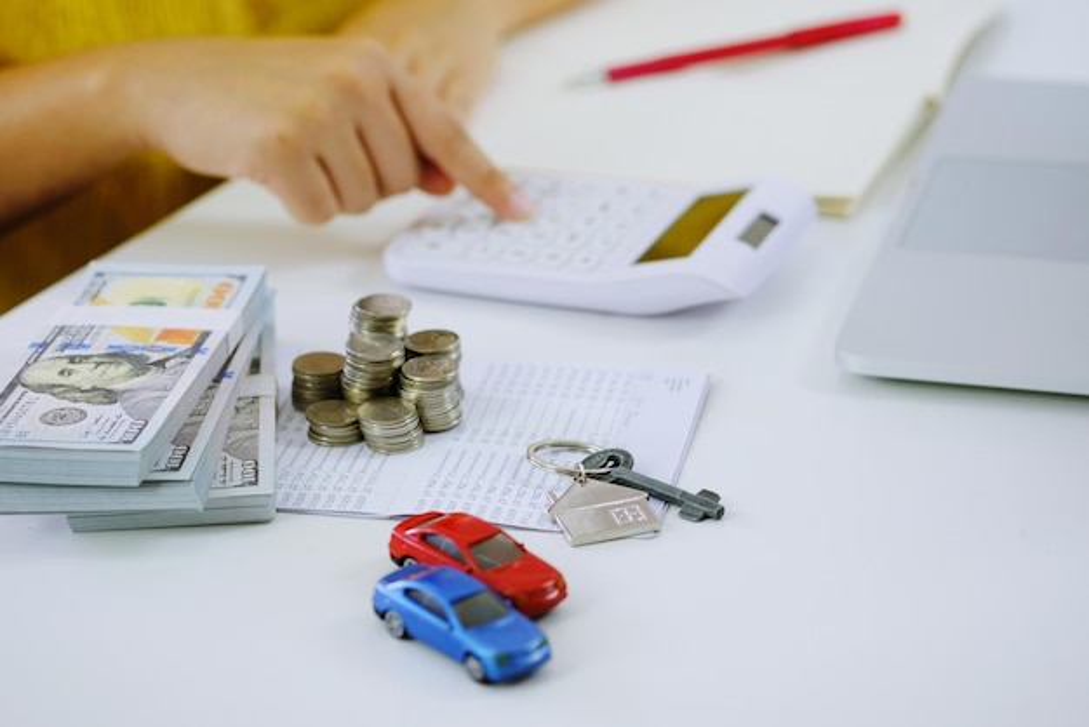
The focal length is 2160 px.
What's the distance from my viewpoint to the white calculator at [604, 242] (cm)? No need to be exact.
The camera is separated from the white calculator at [604, 242] by 84 centimeters.
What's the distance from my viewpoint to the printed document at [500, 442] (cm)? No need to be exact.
The camera is separated from the printed document at [500, 442] by 72 centimeters.
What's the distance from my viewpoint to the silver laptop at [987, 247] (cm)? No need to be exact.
The camera is separated from the silver laptop at [987, 247] by 81 centimeters.
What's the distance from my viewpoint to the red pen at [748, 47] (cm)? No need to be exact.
The camera is separated from the red pen at [748, 47] by 110 centimeters.
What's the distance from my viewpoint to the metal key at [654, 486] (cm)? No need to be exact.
The camera is separated from the metal key at [654, 486] by 68 centimeters.
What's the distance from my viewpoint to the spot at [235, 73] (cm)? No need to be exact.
The camera is separated from the spot at [235, 73] by 89 centimeters.
